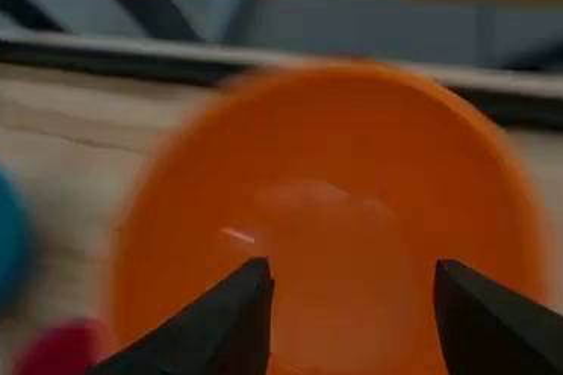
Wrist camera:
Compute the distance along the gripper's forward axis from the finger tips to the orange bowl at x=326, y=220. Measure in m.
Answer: 0.193 metres.
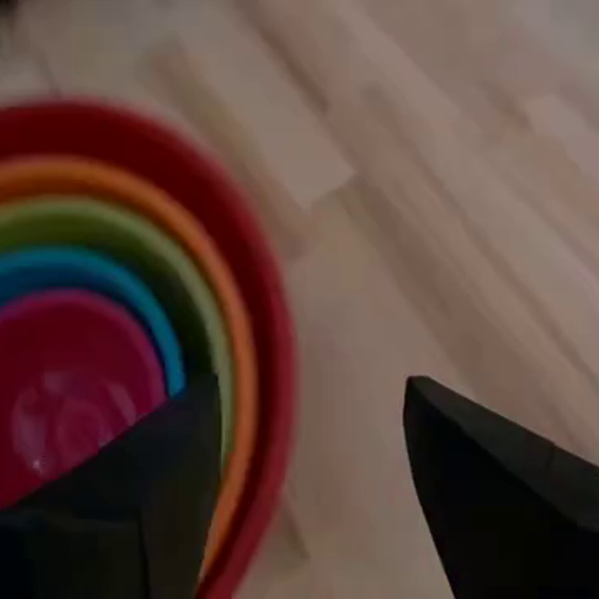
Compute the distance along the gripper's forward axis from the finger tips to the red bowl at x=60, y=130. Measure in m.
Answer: 0.171 metres.
